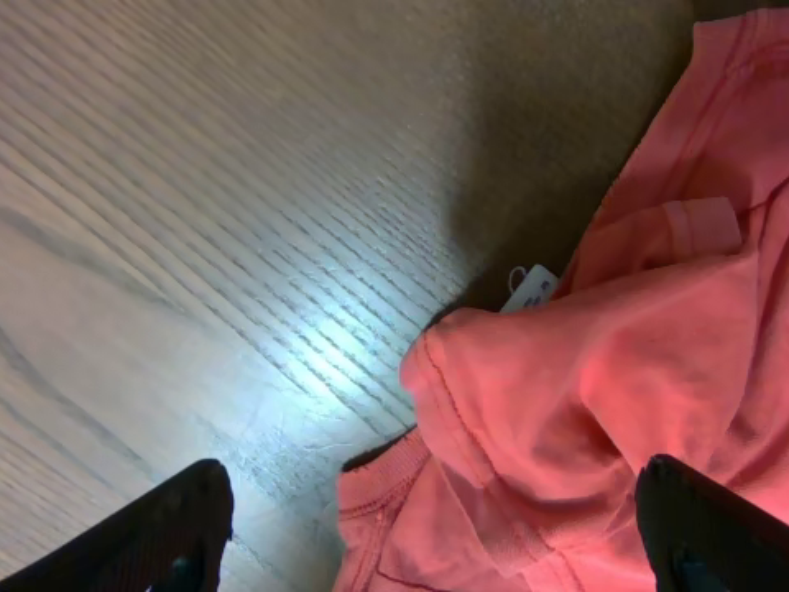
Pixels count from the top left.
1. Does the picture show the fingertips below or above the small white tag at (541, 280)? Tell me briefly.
In the picture, the fingertips are below the small white tag at (541, 280).
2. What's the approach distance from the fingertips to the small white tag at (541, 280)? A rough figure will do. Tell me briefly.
Something like 10 centimeters.
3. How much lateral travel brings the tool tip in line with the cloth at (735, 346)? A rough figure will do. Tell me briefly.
8 centimeters right, roughly.
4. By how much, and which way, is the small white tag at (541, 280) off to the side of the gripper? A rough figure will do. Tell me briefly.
4 centimeters right or so.
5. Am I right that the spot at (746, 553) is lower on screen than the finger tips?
Yes.
